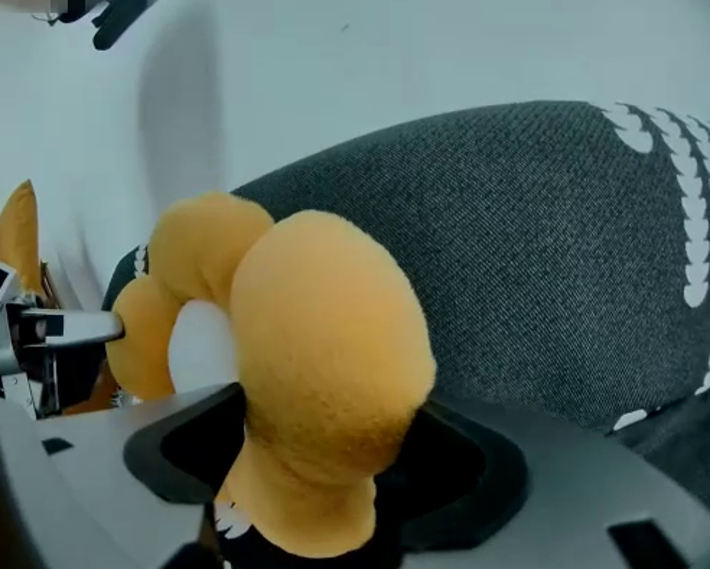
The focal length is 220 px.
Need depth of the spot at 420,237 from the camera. 15.3 cm.
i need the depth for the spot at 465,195 14.1 cm.
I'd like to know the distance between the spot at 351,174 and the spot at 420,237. 7.3 cm.
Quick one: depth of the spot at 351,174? 16.2 cm.
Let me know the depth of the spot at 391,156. 15.4 cm.
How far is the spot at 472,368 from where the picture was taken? 16.0 cm.
